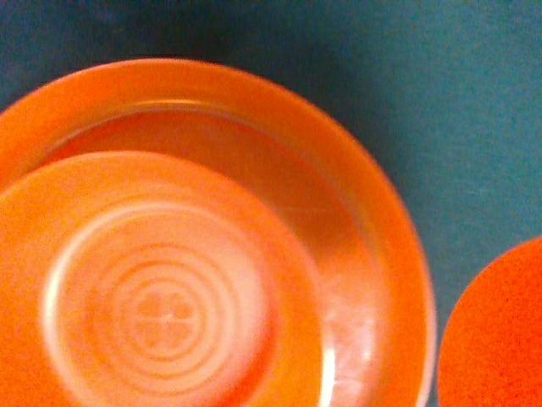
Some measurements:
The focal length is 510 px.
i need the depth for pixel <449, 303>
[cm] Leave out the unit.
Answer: 19.9
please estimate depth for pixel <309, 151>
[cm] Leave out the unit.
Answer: 19.5
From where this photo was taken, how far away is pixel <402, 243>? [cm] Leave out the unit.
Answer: 19.0
